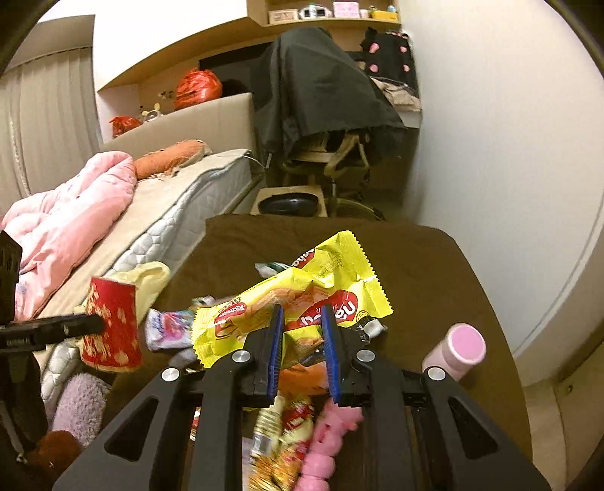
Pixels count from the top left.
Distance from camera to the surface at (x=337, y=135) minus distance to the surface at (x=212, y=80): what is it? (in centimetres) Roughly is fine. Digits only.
-15
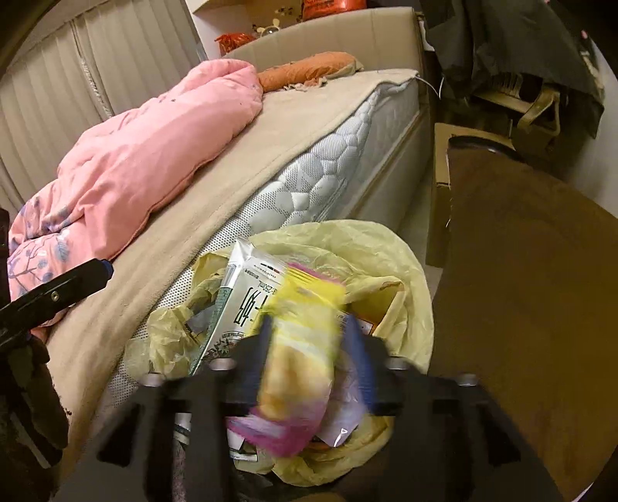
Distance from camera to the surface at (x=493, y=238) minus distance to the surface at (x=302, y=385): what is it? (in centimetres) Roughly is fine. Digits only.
4
